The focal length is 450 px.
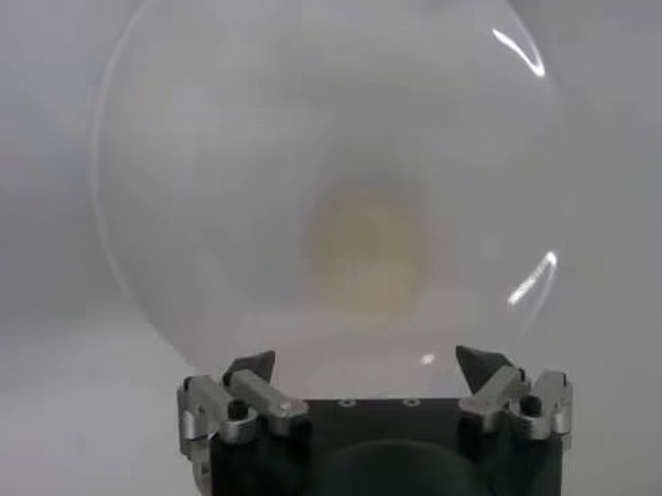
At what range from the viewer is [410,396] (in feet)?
1.024

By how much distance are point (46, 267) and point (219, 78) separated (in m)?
0.149

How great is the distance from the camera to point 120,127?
0.250 m

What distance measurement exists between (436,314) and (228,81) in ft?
0.678

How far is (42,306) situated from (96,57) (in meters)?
0.148

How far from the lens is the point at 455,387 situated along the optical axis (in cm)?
32.1

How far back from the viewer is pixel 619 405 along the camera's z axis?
368 millimetres

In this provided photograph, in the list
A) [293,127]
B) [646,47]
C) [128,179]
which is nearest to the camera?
[128,179]

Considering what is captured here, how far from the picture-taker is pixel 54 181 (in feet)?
0.856

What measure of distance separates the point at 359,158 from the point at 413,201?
0.049m

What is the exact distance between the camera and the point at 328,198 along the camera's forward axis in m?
0.293

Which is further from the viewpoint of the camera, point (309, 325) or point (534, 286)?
point (534, 286)

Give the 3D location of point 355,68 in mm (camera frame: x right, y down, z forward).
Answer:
(16, -119, 294)

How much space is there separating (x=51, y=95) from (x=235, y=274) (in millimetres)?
146

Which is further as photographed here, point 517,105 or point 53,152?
point 517,105

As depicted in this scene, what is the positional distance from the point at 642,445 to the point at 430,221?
0.290 metres

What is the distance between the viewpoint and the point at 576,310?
351 mm

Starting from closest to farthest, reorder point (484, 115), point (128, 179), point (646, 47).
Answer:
point (128, 179), point (484, 115), point (646, 47)

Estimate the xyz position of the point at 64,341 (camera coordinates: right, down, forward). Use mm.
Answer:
(-155, 55, 262)

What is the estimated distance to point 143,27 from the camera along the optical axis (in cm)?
24.8

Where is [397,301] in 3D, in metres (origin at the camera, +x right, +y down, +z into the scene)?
(0.046, 0.037, 0.308)

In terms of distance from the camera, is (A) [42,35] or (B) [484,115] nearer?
(A) [42,35]

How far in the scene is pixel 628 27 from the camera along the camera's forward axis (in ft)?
1.167
